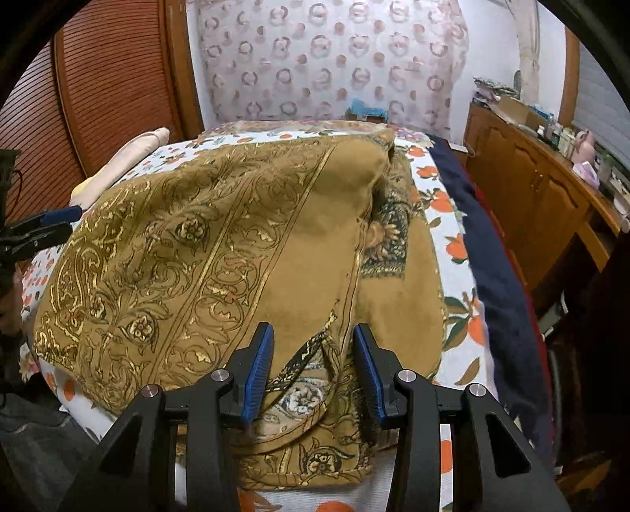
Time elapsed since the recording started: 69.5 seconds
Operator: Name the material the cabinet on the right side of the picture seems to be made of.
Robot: Wood
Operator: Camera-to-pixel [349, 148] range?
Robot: 0.181m
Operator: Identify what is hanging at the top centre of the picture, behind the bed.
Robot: A patterned curtain
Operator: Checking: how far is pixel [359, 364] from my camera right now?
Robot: 0.097m
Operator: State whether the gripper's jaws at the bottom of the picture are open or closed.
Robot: Open
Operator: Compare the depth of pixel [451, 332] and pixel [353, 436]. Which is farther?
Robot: pixel [451, 332]
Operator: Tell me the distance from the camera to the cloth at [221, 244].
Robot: 0.151m
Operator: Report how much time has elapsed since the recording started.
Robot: 69.5 seconds
